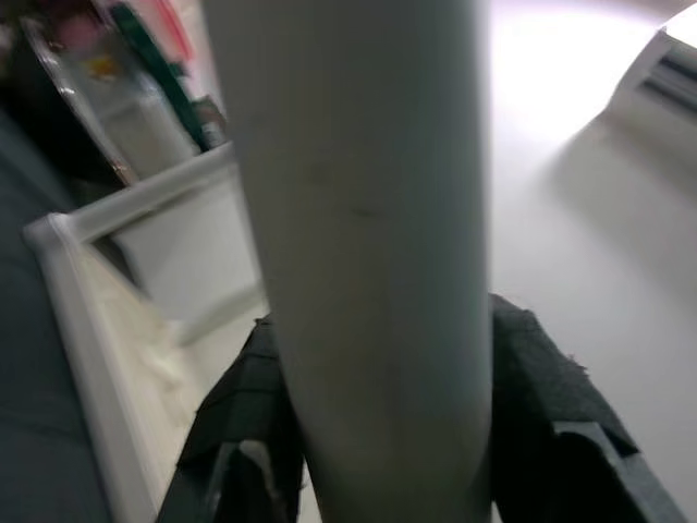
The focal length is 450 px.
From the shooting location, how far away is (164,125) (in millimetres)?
925

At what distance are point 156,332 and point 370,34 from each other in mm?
835

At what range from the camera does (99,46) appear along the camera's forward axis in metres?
1.00

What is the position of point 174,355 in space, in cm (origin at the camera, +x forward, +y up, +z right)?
(83.7, -17.6, -34.2)

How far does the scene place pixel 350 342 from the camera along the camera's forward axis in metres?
0.06

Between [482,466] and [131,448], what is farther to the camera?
[131,448]

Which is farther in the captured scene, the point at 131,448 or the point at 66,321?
the point at 66,321

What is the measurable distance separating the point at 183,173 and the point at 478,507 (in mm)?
673

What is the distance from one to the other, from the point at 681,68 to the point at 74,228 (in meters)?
1.33

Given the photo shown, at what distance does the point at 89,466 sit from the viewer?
0.42 meters

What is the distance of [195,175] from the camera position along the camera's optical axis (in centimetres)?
65.1

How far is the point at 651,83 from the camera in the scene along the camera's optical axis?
1.14m

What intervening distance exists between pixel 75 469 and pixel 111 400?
92mm

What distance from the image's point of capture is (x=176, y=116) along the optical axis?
3.163ft

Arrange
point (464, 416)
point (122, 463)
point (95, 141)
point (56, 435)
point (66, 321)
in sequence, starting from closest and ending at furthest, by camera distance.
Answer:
point (464, 416), point (56, 435), point (122, 463), point (66, 321), point (95, 141)

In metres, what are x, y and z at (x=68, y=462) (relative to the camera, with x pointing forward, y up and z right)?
(0.388, -0.176, -0.253)

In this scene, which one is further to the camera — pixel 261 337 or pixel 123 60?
pixel 123 60

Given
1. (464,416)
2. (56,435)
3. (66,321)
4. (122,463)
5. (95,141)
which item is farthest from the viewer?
(95,141)

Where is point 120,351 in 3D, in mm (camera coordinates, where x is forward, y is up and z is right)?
(553, -111, -295)

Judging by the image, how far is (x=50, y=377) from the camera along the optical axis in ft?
1.42

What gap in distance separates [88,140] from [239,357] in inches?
38.82

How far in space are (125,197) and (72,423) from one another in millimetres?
324

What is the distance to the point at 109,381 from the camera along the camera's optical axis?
488 mm
